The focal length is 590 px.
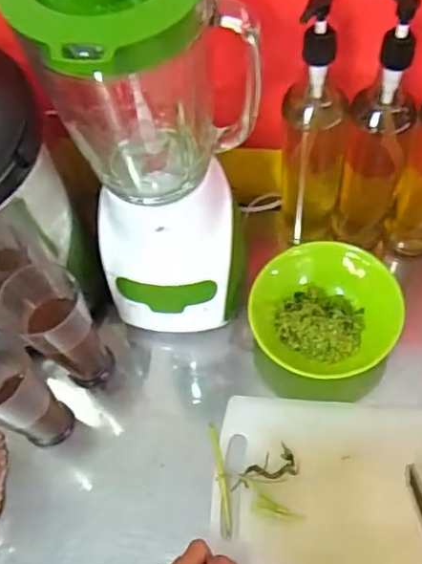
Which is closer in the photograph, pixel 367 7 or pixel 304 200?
pixel 367 7

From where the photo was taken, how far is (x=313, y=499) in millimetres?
610

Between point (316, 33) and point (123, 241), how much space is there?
279 mm

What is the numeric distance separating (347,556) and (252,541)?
10.4 cm

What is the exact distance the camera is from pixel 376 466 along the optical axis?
2.010 feet

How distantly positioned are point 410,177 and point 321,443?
303mm

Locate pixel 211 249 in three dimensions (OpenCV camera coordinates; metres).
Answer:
(0.001, -0.034, 0.649)

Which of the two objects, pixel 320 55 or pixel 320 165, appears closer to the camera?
pixel 320 55

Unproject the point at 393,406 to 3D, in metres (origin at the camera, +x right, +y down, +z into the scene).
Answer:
(0.209, 0.142, 0.644)

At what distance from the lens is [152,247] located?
65.2 cm

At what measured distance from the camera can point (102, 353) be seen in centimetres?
70.6

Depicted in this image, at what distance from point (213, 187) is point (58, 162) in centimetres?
16.7

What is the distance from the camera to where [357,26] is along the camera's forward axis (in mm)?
579

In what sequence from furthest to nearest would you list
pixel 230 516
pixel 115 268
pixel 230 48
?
pixel 115 268 → pixel 230 516 → pixel 230 48

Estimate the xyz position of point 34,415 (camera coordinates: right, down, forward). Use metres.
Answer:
(-0.178, 0.136, 0.597)

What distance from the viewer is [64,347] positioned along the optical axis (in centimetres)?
60.9

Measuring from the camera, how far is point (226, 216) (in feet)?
2.111

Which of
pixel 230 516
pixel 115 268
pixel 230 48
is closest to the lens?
pixel 230 48

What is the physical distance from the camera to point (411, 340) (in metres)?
0.803

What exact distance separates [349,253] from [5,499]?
18.61 inches

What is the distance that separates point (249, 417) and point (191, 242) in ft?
0.676

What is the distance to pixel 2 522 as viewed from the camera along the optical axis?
636 mm
